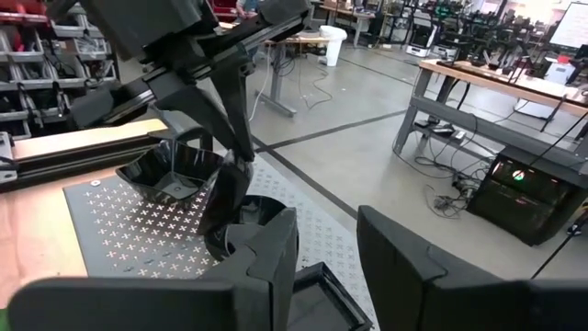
The camera depth at point (82, 164) is 570mm.
The z-distance from the camera to point (44, 36) is 1661mm.
The image puts point (368, 233) at a depth of 90mm.
The range from the camera to point (349, 131) is 2987mm.
